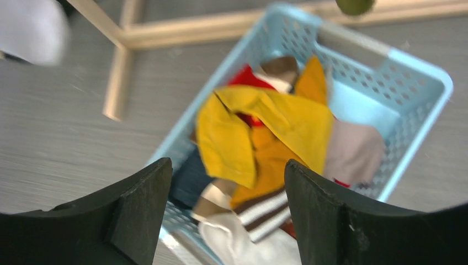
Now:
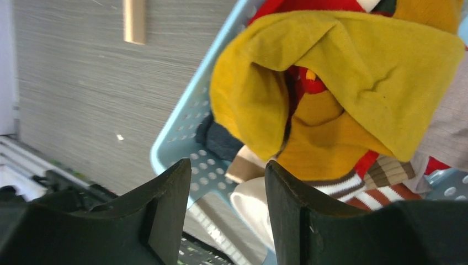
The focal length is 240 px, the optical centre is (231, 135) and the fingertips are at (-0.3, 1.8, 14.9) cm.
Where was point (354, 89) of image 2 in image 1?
[280, 128]
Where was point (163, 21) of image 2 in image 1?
[139, 103]
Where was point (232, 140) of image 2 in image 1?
[197, 186]
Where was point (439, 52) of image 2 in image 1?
[321, 114]
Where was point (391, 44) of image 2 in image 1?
[296, 108]
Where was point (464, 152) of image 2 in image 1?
[350, 173]
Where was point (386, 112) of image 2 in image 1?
[300, 142]
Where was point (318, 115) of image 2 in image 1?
[263, 142]
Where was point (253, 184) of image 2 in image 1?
[218, 217]
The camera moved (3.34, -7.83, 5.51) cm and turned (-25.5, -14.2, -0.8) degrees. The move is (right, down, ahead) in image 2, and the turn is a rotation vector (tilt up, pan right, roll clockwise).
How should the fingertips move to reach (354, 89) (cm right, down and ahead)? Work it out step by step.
Same point in image 1: (280, 128)
Lens distortion: small
Without the rotation = (280, 128) rotated by (25.5, 14.2, 0.8) degrees = (360, 6)
Parallax in y = 6 - 89 = -83 px
Pixels from centre = 6 - 135 = -129 px
Depth = (focal length * move down - pixels from centre * move ahead) / parallax = (240 * (-7.83) - (-129) * 5.51) / (-83) = (-1879.2 - (-710.79)) / (-83) = -1168.41 / (-83) = 14.1 cm
Right of the camera = (x - centre x) * depth / focal length = (354 - 231) * 14.1 / 240 = 7.2 cm
Down from the camera = (y - centre y) * depth / focal length = (89 - 135) * 14.1 / 240 = -2.7 cm
Offset = (right, down, depth) - fingertips = (7.2, -2.7, 14.1) - (-0.3, 1.8, 14.9) = (7.5, -4.5, -0.8) cm
Between the fingers? no
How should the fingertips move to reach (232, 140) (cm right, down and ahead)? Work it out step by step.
Same point in image 1: (197, 186)
Lens distortion: small
Without the rotation = (197, 186) rotated by (25.5, 14.2, 0.8) degrees = (258, 77)
Parallax in y = 77 - 140 = -63 px
Pixels from centre = 77 - 135 = -58 px
Depth = (focal length * move down - pixels from centre * move ahead) / parallax = (240 * (-7.83) - (-58) * 5.51) / (-63) = (-1879.2 - (-319.58)) / (-63) = -1559.62 / (-63) = 24.8 cm
Right of the camera = (x - centre x) * depth / focal length = (232 - 231) * 24.8 / 240 = 0.1 cm
Down from the camera = (y - centre y) * depth / focal length = (140 - 135) * 24.8 / 240 = 0.5 cm
Offset = (right, down, depth) - fingertips = (0.1, 0.5, 24.8) - (-0.3, 1.8, 14.9) = (0.4, -1.3, 9.9) cm
Between the fingers? no
